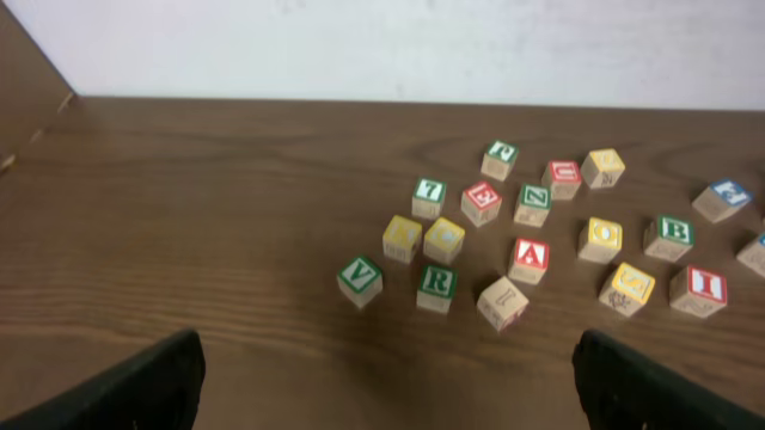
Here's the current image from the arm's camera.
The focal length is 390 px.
The gripper lines up with the wooden cube at (625, 293) by moving to the right.
The yellow cube at (445, 237) lies, in relation to the wooden cube at (625, 293), on the left side of it in the image.
